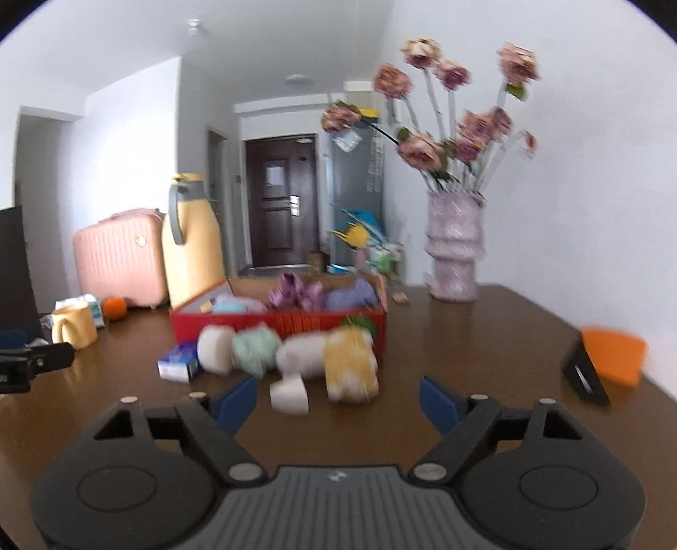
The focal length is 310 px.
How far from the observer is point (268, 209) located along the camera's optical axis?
4.68 m

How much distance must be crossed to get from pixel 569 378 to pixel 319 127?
193.62 inches

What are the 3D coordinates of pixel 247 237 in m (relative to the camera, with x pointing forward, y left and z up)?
(4.810, 1.464, 1.083)

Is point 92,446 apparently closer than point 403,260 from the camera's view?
Yes

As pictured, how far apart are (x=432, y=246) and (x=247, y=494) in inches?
26.21

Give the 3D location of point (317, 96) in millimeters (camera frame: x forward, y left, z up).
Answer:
(3860, 319, 3055)

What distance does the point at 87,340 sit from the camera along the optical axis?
0.47 metres

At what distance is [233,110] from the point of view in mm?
3856

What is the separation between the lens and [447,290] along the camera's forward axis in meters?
0.66

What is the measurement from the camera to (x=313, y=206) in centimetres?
468.0

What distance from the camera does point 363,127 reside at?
2.81 meters

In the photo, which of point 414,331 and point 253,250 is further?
point 253,250

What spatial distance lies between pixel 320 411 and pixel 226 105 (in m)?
4.63

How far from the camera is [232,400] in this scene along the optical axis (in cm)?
10.8

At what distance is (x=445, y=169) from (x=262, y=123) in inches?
185.46

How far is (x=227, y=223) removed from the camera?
13.223 feet

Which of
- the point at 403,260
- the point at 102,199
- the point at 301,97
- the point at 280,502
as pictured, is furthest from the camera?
the point at 301,97
